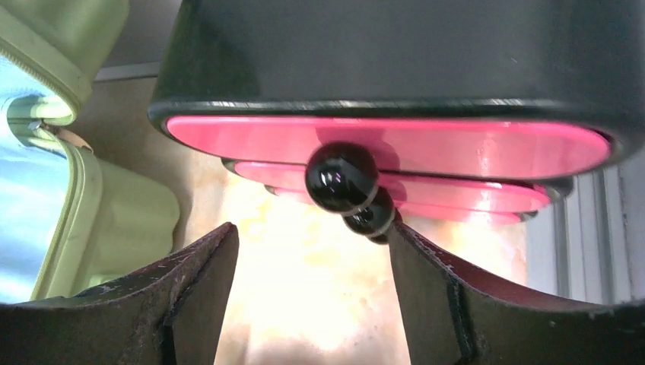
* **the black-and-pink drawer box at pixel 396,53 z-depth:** 10.7 cm
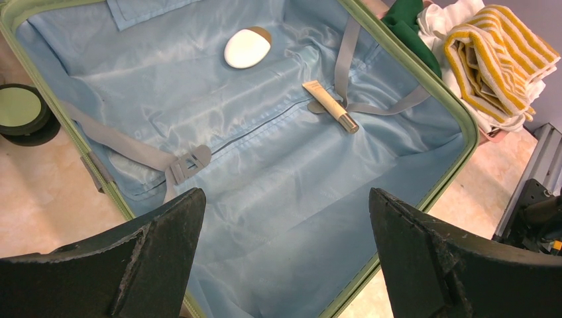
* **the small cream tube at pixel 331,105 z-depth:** 44.5 cm
